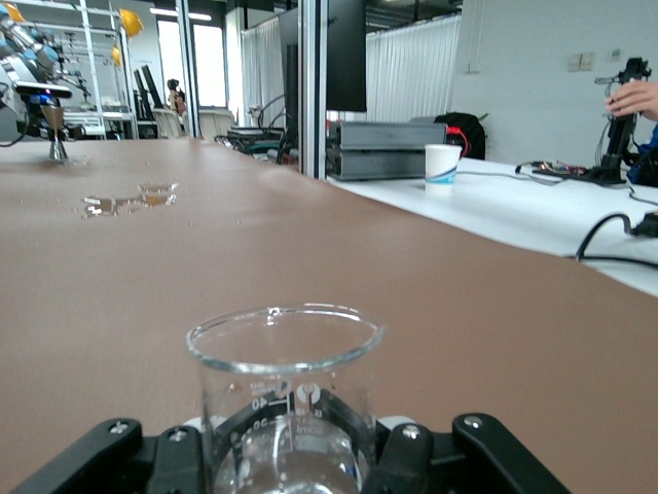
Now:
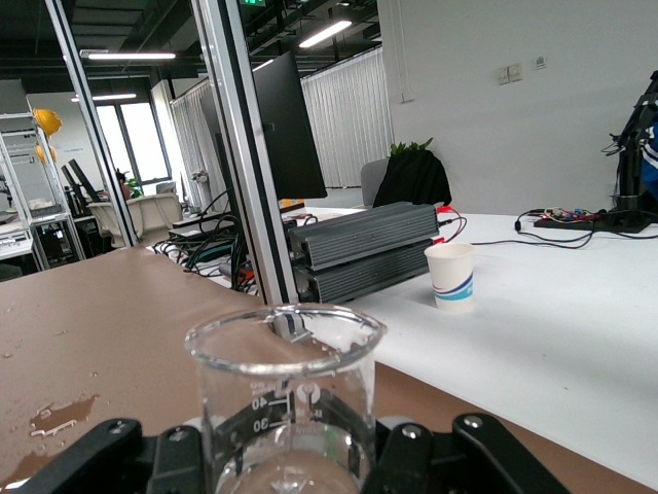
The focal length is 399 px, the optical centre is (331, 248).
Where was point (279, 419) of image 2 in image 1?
moved
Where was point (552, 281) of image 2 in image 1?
[519, 193]
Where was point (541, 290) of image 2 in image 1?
[506, 195]
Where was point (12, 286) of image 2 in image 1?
[99, 143]
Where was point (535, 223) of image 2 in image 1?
[533, 171]
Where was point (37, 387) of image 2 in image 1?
[136, 179]
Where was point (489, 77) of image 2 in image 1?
[560, 62]
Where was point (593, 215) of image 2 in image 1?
[582, 170]
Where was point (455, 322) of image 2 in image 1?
[434, 197]
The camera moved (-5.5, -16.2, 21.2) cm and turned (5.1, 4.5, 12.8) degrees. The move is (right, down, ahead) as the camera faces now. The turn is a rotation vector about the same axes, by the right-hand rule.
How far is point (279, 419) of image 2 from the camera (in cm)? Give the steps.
In image 1: it moved, so can't triangulate
Depth ≈ 9.9 cm
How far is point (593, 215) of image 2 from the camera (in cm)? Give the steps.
In image 1: (582, 170)
Lens distortion: small
Without the rotation = (582, 170) rotated by (-5.1, -4.5, -12.8) degrees = (519, 162)
Shift in x = 519 - 593 = -74 px
Pixels from centre = 519 - 331 = 188 px
Depth = (focal length × move right - pixels from centre × move ahead) / shift = (399 × (-5.5) - 188 × 21.2) / (-74) = (-2194.5 - 3985.6) / (-74) = -6180.1 / (-74) = 83.5 cm
